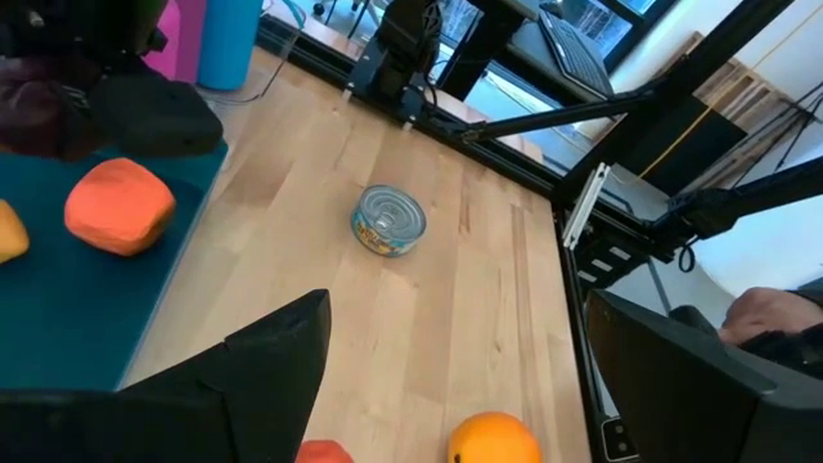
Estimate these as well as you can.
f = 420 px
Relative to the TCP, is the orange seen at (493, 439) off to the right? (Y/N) Y
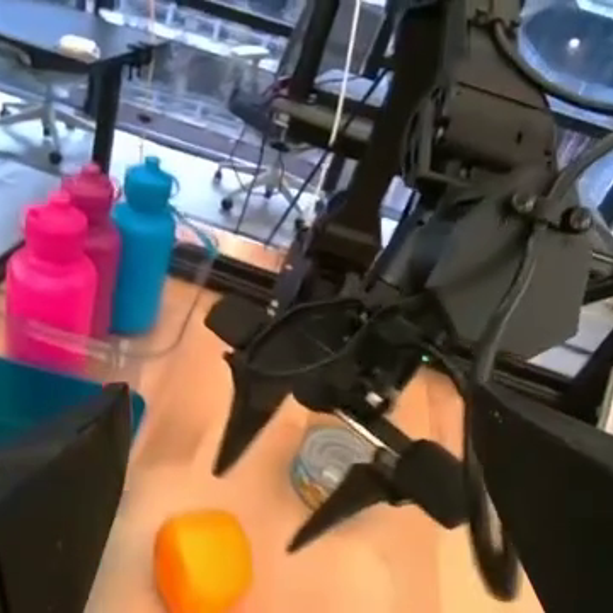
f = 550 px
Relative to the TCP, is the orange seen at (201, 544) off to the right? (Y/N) N
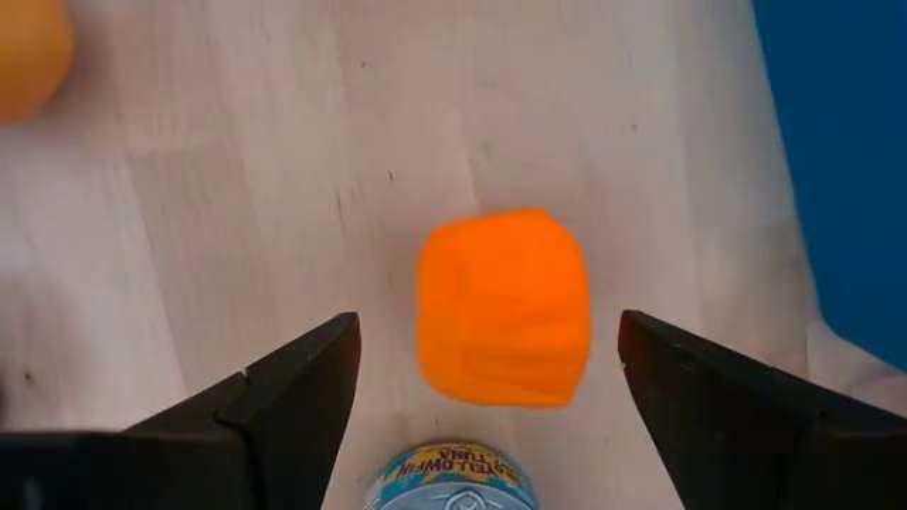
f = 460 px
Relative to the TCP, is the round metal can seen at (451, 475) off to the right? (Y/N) N
